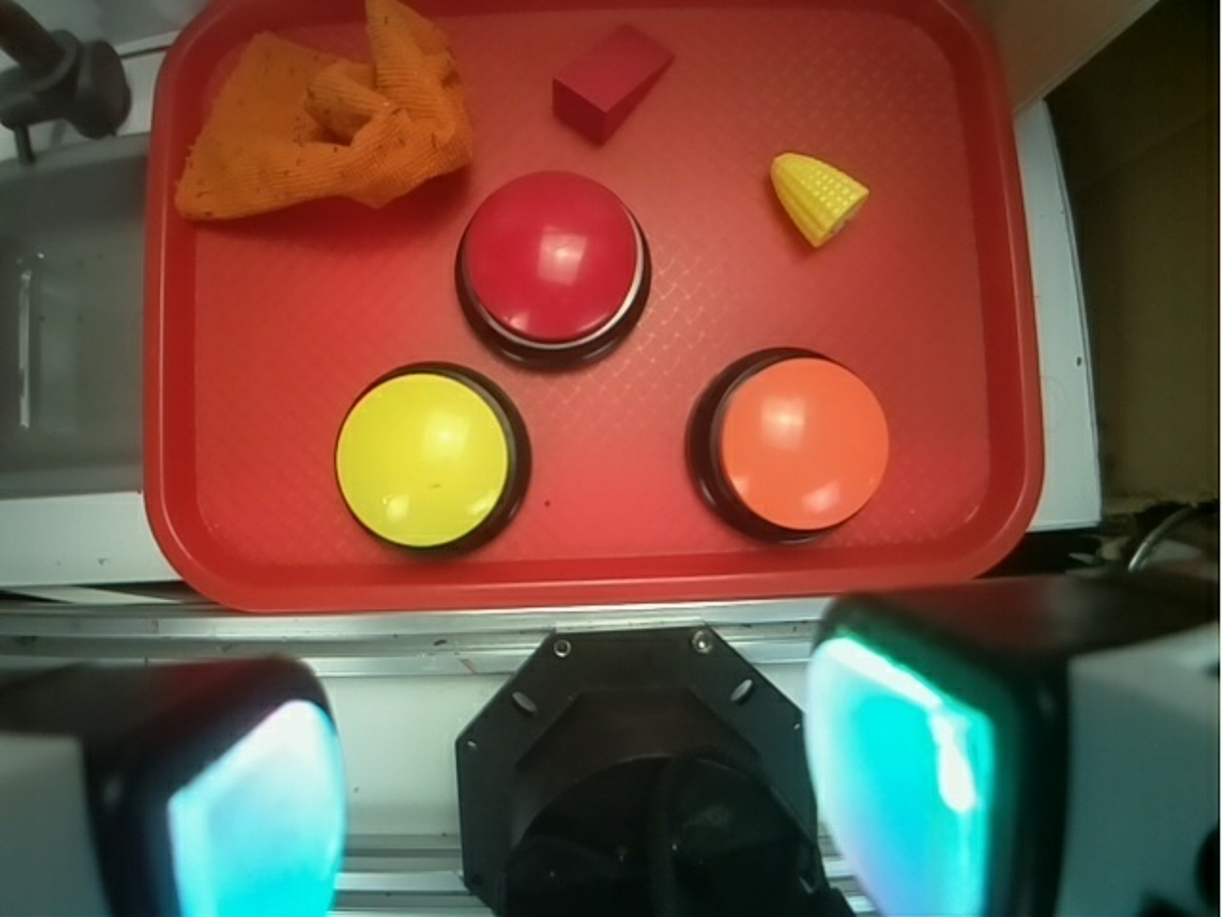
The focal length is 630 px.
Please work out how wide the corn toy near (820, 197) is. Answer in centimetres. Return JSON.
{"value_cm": 2.6}
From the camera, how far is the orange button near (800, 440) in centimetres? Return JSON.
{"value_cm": 25.1}
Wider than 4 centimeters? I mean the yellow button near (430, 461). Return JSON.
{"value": true}
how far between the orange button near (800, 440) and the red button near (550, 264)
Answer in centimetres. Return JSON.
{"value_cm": 12.2}
